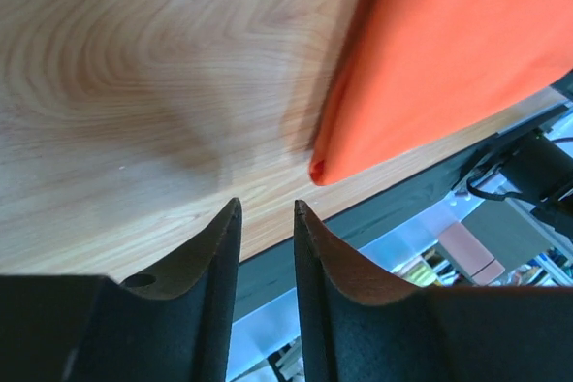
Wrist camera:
is the orange cloth near (468, 30) on the gripper's right side
Reply YES or NO. YES
If we only count the gripper's forward direction, how far is the orange cloth near (468, 30) from the fingertips? A rough figure will do. Don't use digits. six centimetres
